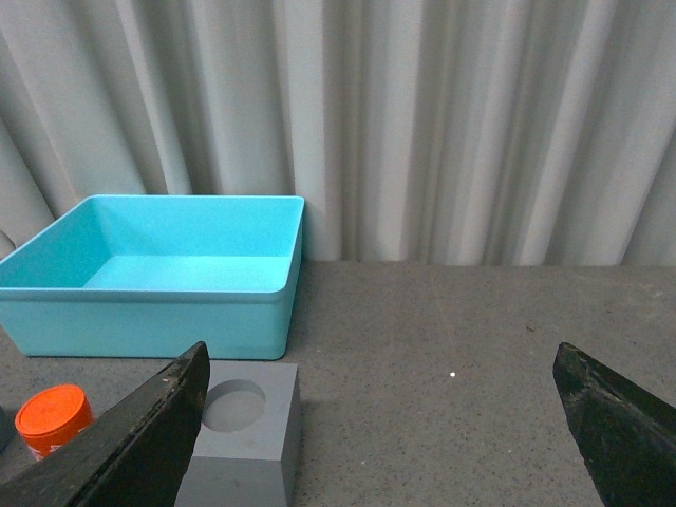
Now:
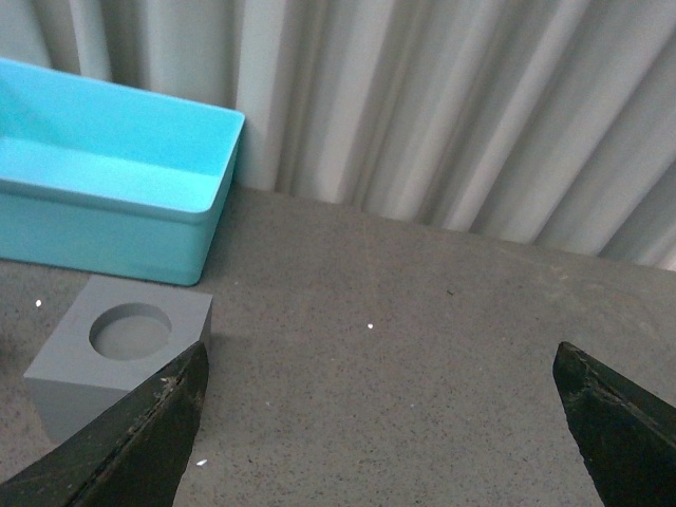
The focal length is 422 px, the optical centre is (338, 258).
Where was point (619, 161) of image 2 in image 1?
out of view
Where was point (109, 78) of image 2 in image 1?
[189, 191]
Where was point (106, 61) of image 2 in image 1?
[185, 175]
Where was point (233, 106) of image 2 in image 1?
[293, 191]
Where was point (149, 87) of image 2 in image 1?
[221, 189]
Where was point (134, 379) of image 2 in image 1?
[241, 447]
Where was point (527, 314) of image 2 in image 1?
[622, 339]
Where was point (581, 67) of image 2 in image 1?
[617, 84]
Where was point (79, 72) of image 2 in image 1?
[165, 187]
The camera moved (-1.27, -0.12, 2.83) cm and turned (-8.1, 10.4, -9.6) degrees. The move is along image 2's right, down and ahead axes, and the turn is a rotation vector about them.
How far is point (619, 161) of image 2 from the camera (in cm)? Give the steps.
Match in image 1: out of view, so can't triangulate
Depth ≈ 61.8 cm
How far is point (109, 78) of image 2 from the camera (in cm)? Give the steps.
Match in image 1: (189, 191)
Lens distortion: small
Without the rotation = (189, 191) rotated by (8.1, -10.4, 9.6) degrees = (109, 85)
Parallax in y = 85 - 78 = 7 px, too small to triangulate
Depth ≈ 52.1 cm
